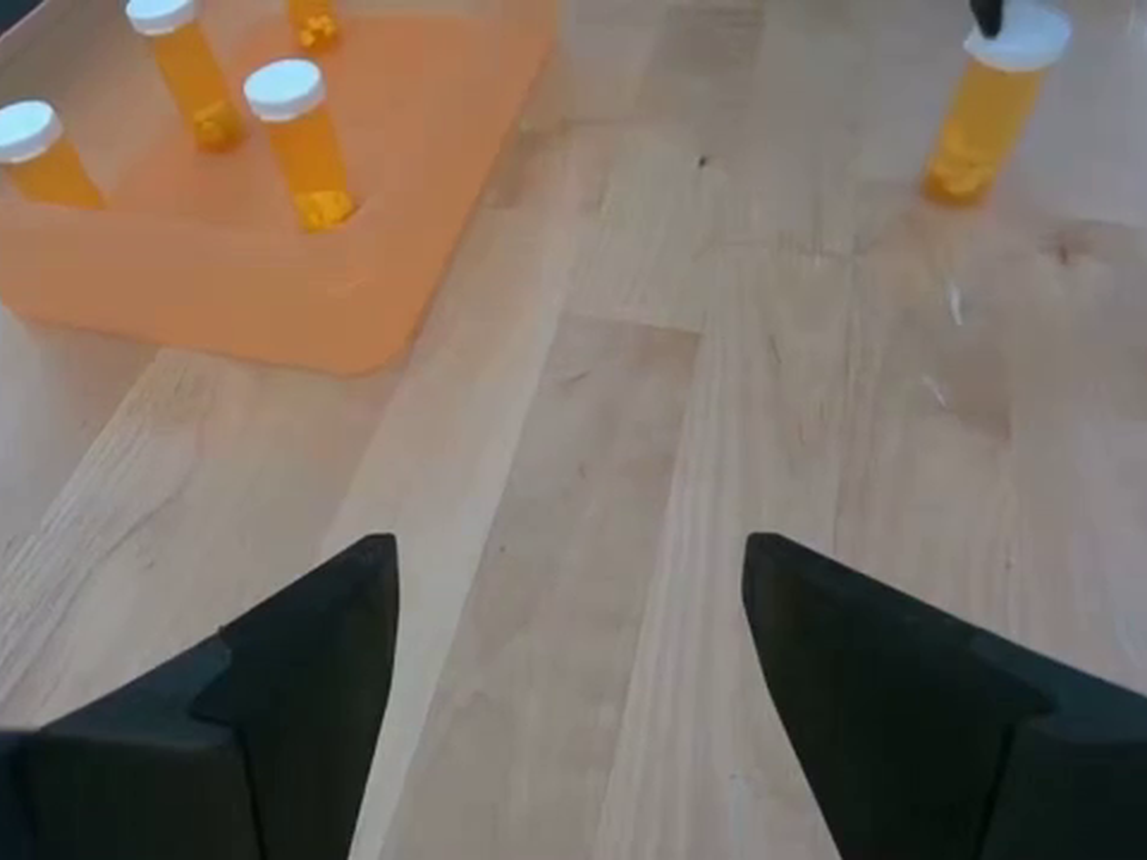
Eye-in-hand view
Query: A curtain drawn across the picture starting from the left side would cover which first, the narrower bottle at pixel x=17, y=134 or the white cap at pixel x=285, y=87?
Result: the narrower bottle
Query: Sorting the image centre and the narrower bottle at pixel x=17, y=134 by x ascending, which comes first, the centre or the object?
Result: the object
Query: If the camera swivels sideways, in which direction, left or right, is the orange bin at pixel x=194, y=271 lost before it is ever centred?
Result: right
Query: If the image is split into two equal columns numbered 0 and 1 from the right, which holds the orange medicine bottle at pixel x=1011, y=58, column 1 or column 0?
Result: column 0
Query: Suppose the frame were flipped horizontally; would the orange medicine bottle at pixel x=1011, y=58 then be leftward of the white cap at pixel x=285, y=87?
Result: yes
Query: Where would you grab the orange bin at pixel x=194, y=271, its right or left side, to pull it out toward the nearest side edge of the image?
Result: left
